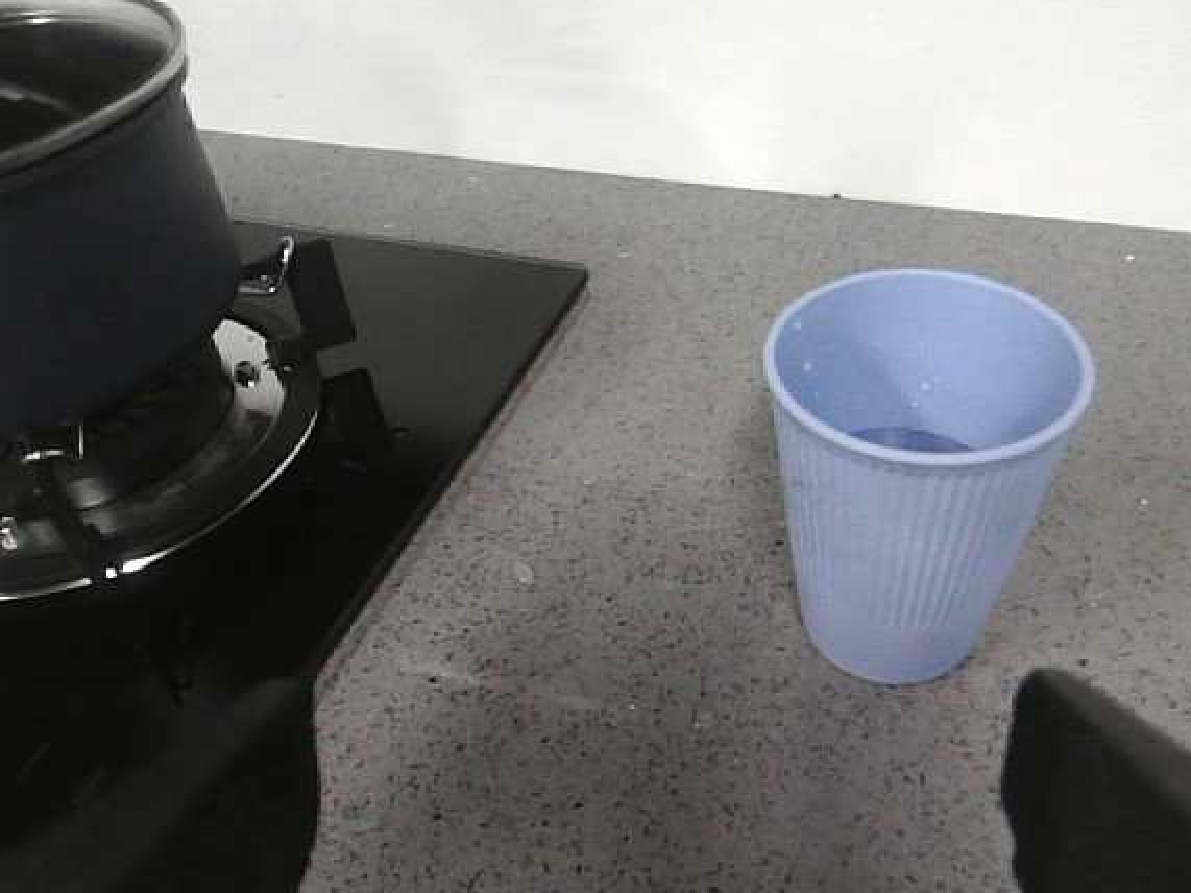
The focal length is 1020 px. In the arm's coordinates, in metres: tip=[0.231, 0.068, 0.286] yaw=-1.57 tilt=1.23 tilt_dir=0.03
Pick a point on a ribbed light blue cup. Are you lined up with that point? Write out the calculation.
Ribbed light blue cup: at (933, 389)
Going straight down, the gripper lands: below the picture
Gap right in the picture ≈ 0.073 m
Gap up in the picture ≈ 0.178 m
Picture right, in the arm's axes = (cos(yaw), sin(yaw)) = (cos(-1.57), sin(-1.57)) = (0.001, -1.000)
Picture up, in the arm's axes = (-sin(yaw), cos(yaw)) = (1.000, 0.001)
Move = gap right × picture right + gap up × picture up = 0.073 × (0.001, -1.000) + 0.178 × (1.000, 0.001) = (0.178, -0.073) m
New position = tip + move = (0.231, 0.068) + (0.178, -0.073) = (0.409, -0.005) m
Distance to move = √(0.178² + (-0.073)²) = 0.192 m
Lined up (within 0.02 m)? 0.192 ≥ 0.02, so no
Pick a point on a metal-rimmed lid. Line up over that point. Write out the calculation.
Metal-rimmed lid: at (86, 55)
Going straight down, the gripper lands: below the picture
Gap right in the picture ≈ -0.202 m
Gap up in the picture ≈ 0.308 m
Picture right, in the arm's axes = (cos(yaw), sin(yaw)) = (cos(-1.57), sin(-1.57)) = (0.001, -1.000)
Picture up, in the arm's axes = (-sin(yaw), cos(yaw)) = (1.000, 0.001)
Move = gap right × picture right + gap up × picture up = -0.202 × (0.001, -1.000) + 0.308 × (1.000, 0.001) = (0.308, 0.202) m
New position = tip + move = (0.231, 0.068) + (0.308, 0.202) = (0.539, 0.270) m
Distance to move = √(0.308² + 0.202²) = 0.368 m
Lined up before moving (within 0.02 m)? 0.368 ≥ 0.02, so no
